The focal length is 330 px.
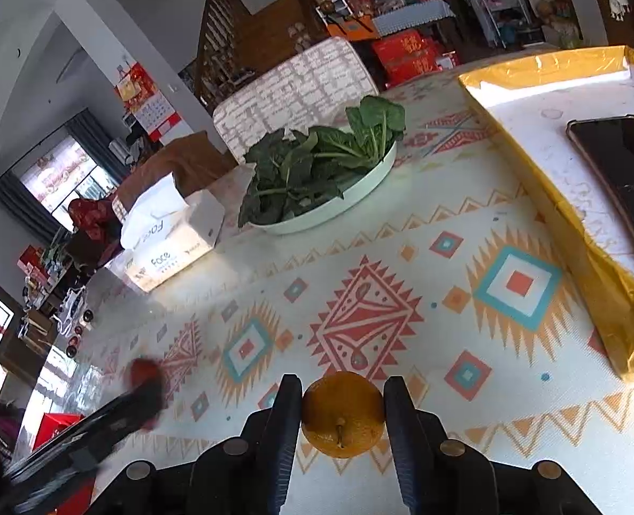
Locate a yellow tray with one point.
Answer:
(612, 278)

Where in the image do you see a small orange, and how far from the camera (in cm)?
[343, 414], 10.3 cm

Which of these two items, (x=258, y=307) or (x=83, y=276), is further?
(x=83, y=276)

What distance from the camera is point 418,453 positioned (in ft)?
0.223

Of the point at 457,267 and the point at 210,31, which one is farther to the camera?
the point at 210,31

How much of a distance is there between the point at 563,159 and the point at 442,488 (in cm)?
23.2

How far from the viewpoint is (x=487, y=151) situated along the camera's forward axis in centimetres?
23.9

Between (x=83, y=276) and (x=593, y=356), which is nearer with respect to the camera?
(x=593, y=356)

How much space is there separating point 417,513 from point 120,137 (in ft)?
25.992

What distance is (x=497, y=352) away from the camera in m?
0.129

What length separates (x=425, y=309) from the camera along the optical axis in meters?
0.169

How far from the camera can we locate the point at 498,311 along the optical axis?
14.3cm

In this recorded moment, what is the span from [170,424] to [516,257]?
0.270 m

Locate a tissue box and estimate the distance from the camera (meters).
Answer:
(168, 246), 0.377 meters

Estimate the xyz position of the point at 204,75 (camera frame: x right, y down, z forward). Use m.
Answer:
(-1.201, -1.960, 2.953)

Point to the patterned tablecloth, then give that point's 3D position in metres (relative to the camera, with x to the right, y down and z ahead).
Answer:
(451, 278), at (0.076, 0.011, 0.173)

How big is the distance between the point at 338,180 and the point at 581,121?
0.681ft

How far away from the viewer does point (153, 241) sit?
15.14 inches

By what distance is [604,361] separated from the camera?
0.307 ft

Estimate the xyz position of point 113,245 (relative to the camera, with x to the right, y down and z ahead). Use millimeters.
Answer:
(-2315, -206, 3218)

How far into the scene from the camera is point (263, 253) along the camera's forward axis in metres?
0.312
